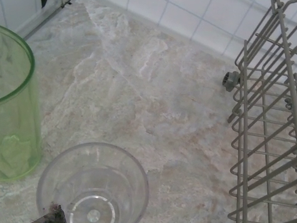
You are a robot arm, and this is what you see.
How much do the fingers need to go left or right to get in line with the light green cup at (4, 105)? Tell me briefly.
11.4 cm to the left, roughly.
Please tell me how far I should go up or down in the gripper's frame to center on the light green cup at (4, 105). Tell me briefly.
2.0 cm up.
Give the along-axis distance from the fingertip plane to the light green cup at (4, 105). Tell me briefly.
Still 7.6 cm.
